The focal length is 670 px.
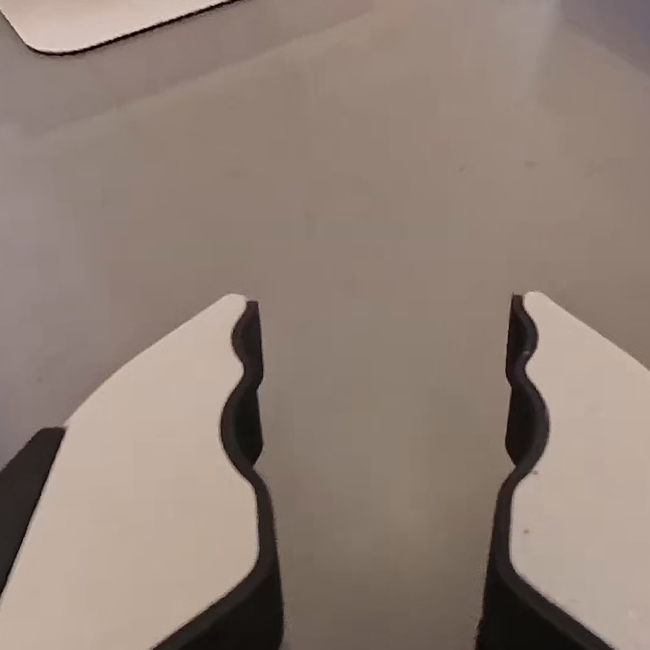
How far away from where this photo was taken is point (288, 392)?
0.24m

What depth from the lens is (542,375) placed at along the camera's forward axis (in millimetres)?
98

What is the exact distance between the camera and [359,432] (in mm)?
229

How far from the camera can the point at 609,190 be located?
29.3cm

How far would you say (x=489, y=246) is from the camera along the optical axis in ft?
0.92

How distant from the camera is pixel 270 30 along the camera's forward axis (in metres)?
0.41

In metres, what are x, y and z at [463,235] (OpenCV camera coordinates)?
(0.062, -0.038, 0.285)

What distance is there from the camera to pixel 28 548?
7.7cm

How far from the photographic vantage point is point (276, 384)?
24.6cm

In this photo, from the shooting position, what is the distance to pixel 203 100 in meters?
0.37
